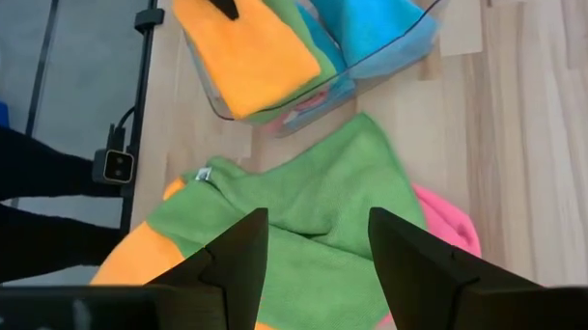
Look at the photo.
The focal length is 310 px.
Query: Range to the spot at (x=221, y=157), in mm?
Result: It's about 418mm away.
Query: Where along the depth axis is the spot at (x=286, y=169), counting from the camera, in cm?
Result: It's roughly 38.6cm from the lens.
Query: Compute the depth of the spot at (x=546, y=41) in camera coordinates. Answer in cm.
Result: Looks like 31.6cm.
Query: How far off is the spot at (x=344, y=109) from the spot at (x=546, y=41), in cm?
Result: Looks like 21.4cm.
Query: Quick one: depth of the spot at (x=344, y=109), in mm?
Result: Close to 377mm.
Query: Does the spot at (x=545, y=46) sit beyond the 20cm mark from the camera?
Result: yes
